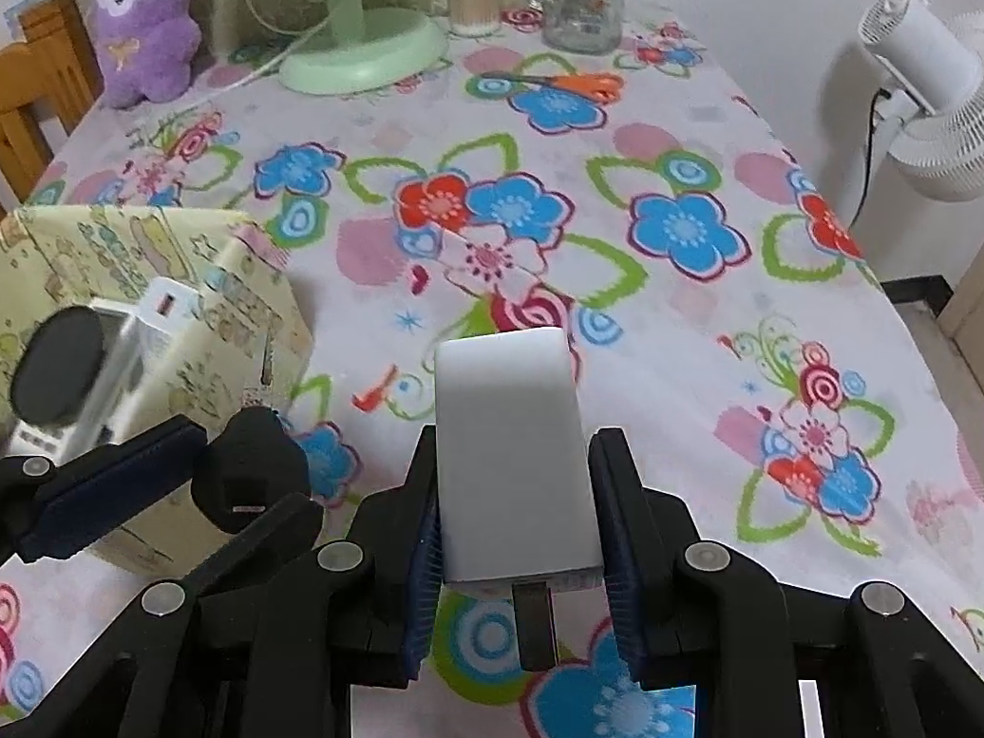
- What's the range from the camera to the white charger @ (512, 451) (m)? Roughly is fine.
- It's about 0.09 meters away.
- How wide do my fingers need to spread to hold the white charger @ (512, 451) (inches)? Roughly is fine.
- Close to 1 inch.
